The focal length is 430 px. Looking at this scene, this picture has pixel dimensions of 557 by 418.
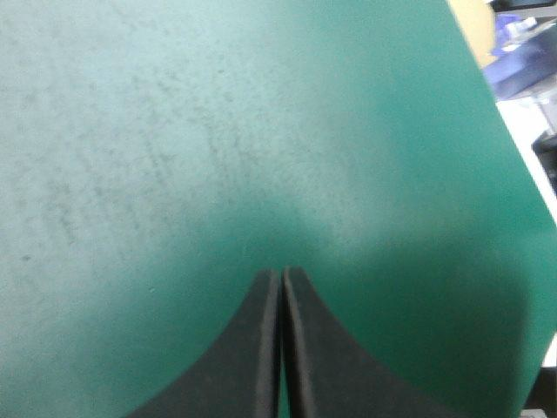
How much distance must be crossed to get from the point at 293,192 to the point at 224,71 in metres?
0.121

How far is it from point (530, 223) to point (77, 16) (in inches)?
28.17

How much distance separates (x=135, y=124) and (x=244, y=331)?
0.244 meters

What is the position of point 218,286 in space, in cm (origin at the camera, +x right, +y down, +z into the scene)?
(-3.9, 6.7, 29.3)

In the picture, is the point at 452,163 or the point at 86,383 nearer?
the point at 86,383

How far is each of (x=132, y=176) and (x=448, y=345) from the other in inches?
13.90

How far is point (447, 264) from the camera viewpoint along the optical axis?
1.636ft

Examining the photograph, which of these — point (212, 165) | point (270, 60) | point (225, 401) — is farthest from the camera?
point (270, 60)

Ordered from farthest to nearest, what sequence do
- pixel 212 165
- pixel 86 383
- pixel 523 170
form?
1. pixel 523 170
2. pixel 212 165
3. pixel 86 383

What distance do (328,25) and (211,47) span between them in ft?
0.658

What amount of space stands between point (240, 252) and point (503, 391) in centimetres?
36.1

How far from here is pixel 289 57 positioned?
443 millimetres

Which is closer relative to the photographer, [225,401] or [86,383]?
[225,401]

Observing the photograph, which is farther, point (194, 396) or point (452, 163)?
point (452, 163)

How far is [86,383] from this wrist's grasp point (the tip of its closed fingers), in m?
0.158

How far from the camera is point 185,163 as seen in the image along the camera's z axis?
31.3 centimetres

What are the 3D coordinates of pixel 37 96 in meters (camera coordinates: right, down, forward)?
(-0.143, -0.055, 0.262)

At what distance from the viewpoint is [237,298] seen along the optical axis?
0.299 m

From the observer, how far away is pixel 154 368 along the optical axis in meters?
0.247

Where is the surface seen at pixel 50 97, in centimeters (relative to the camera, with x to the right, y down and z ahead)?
(-13.8, -5.6, 26.7)

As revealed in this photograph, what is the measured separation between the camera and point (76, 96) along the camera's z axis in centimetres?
27.8

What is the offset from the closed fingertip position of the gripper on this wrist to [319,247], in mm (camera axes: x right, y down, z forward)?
(37, 21, 252)

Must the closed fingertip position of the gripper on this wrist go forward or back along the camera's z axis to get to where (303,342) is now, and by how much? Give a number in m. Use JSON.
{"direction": "back", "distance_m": 0.040}

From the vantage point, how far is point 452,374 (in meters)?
0.427

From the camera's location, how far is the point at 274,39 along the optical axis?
437 millimetres

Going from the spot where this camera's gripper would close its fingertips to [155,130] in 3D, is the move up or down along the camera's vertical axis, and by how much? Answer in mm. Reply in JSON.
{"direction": "up", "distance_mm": 72}

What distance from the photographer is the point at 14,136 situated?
0.245 metres
